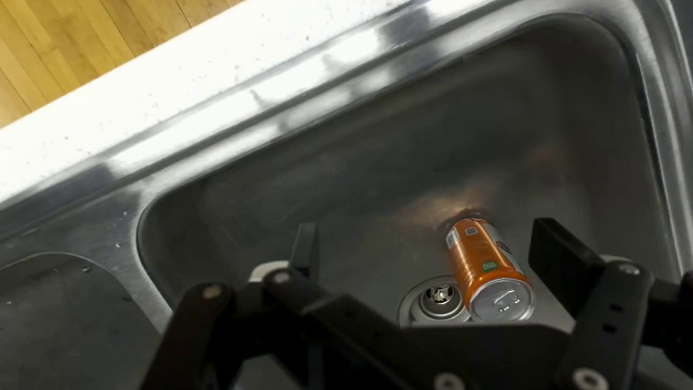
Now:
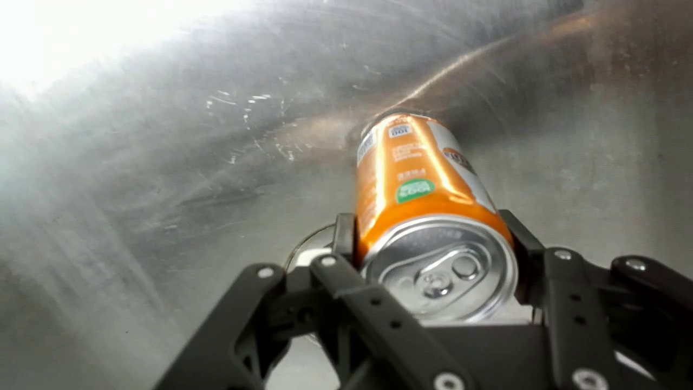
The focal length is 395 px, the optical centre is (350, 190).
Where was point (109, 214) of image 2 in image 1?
hidden
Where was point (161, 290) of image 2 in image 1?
hidden
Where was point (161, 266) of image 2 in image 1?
hidden
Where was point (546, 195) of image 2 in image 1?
hidden
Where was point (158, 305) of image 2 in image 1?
hidden
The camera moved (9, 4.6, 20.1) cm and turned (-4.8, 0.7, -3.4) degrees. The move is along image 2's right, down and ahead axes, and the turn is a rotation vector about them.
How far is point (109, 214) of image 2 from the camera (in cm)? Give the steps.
Match in image 1: hidden, so can't triangulate
Depth ≈ 24.7 cm
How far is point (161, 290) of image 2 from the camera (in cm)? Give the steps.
Match in image 1: hidden, so can't triangulate
Depth ≈ 27.3 cm
